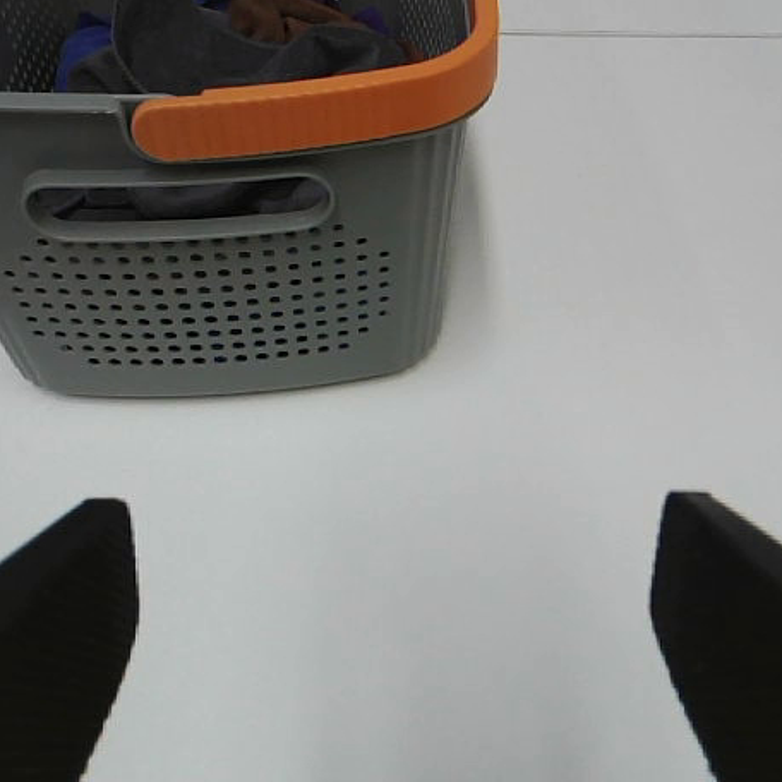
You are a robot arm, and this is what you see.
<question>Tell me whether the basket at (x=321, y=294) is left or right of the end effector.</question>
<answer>left</answer>
